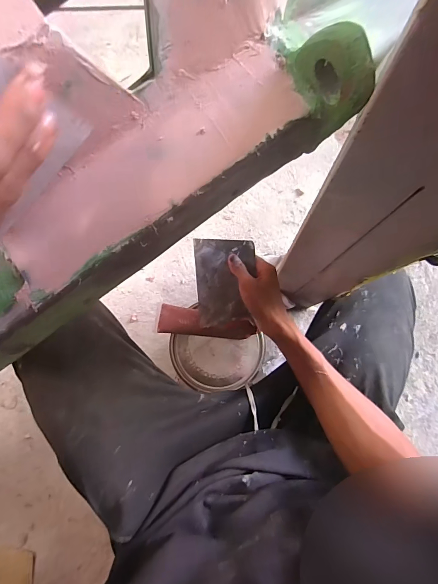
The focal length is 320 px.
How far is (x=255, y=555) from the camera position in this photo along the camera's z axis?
0.305m

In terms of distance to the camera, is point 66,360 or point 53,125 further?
point 66,360

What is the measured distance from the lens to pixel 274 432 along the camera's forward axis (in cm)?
46.0

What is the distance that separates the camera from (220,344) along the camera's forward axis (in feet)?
1.822

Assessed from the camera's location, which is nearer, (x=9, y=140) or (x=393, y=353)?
(x=9, y=140)

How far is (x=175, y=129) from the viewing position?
214 mm

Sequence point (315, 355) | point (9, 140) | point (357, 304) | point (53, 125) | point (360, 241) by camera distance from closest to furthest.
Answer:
point (9, 140) < point (53, 125) < point (360, 241) < point (315, 355) < point (357, 304)

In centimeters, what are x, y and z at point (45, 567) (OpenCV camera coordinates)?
(-41.1, 65.0, 74.0)

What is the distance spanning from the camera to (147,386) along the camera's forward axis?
0.428m

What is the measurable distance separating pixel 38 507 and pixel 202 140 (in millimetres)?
933

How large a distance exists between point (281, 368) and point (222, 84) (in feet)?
1.247

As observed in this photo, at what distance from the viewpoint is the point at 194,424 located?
1.452 ft

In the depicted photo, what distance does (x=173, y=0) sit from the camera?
174 millimetres

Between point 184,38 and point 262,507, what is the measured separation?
18.34 inches

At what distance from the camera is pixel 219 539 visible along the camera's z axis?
1.302 feet

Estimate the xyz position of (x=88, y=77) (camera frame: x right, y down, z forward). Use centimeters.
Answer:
(-7.3, -11.9, 17.8)

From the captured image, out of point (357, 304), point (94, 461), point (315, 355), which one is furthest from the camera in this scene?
point (357, 304)

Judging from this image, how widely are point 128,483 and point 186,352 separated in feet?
0.718

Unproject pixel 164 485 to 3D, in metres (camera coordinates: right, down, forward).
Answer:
(-0.070, 0.249, 0.410)

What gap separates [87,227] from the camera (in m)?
0.213

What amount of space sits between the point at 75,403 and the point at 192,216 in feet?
0.940

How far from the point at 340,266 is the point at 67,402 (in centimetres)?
36.7

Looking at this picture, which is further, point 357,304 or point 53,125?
point 357,304
